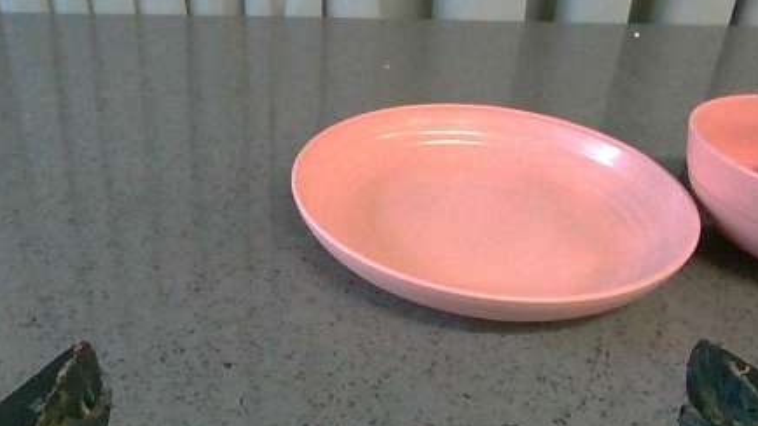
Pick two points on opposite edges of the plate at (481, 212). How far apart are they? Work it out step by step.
Real span ≈ 18.3 cm
Edges: (292, 184), (695, 241)
Span in the image = √((695 − 292)² + (241 − 184)²) = 407 px
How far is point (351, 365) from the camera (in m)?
0.269
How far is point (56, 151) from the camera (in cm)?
43.5
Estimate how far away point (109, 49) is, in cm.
62.4
